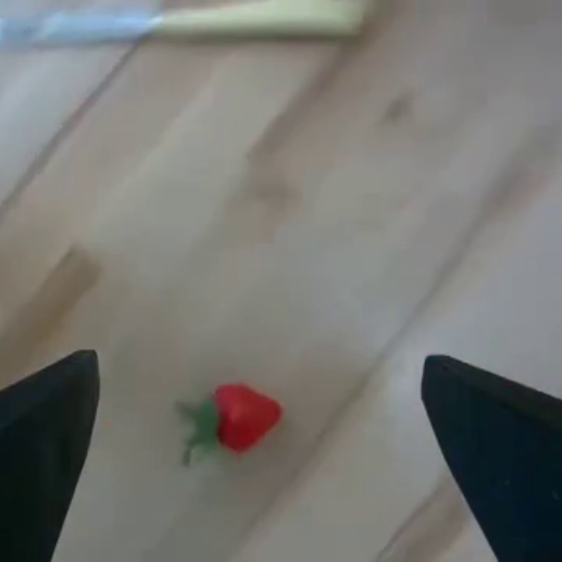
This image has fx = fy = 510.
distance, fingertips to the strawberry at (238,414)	12.5 cm
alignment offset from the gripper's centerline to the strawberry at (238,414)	left: 0.1 cm and down: 7.7 cm
